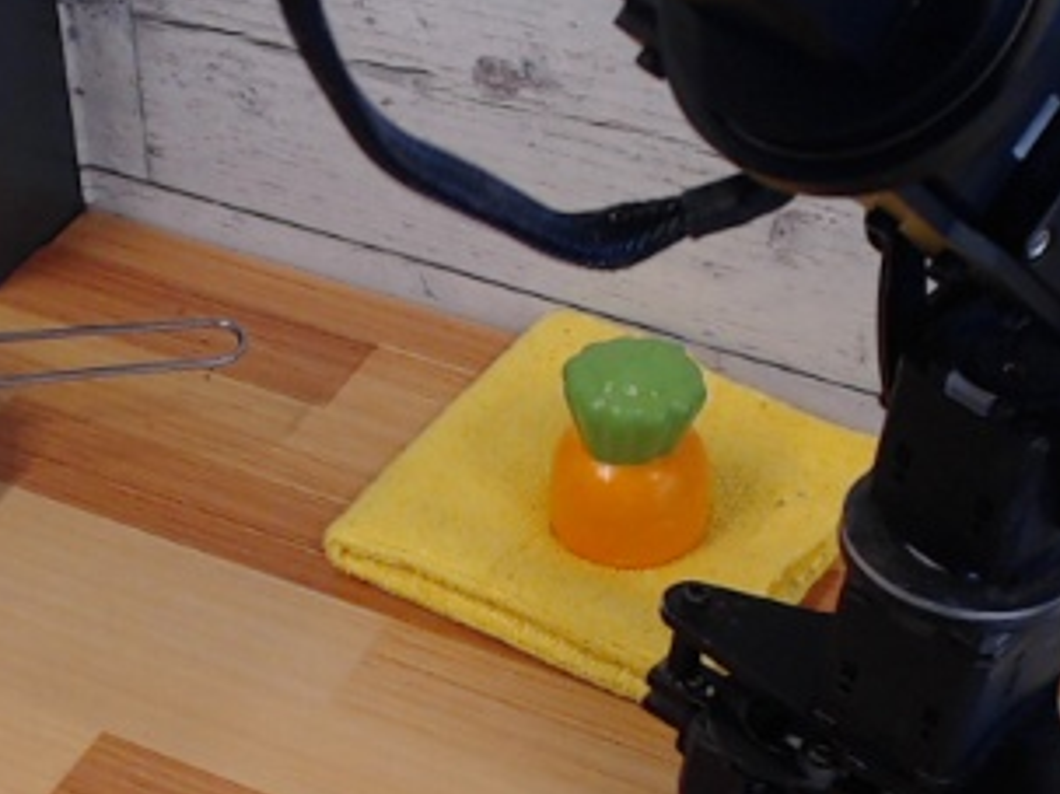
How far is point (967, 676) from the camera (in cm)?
34.9
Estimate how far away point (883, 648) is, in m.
0.359
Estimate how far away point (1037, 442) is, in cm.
31.5
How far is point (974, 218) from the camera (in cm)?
27.0
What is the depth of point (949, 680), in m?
0.352
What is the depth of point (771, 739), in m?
0.400
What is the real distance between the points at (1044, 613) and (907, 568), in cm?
2.3
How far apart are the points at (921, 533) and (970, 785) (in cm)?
5.3
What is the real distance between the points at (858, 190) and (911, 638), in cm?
12.7
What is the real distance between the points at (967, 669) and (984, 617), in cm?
1.6
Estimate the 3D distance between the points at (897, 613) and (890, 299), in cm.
5.5
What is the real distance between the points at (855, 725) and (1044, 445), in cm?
7.4
